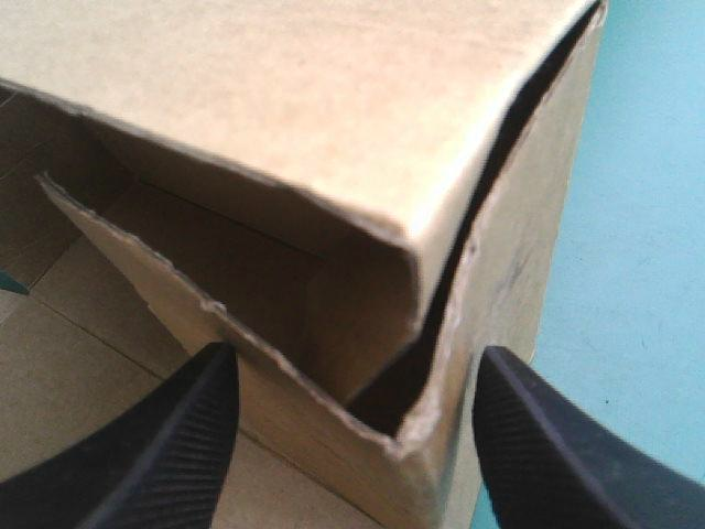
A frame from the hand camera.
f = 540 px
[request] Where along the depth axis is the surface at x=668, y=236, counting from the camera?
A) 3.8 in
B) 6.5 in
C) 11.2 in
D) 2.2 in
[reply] C
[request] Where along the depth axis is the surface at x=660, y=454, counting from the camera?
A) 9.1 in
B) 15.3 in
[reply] A
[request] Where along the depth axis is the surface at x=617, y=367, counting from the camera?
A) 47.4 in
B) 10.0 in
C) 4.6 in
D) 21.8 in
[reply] B
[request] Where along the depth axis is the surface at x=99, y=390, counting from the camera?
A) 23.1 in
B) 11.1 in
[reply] B
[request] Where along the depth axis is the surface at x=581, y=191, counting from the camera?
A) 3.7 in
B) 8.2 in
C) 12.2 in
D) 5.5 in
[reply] C
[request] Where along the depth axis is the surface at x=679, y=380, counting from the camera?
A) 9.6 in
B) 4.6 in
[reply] A
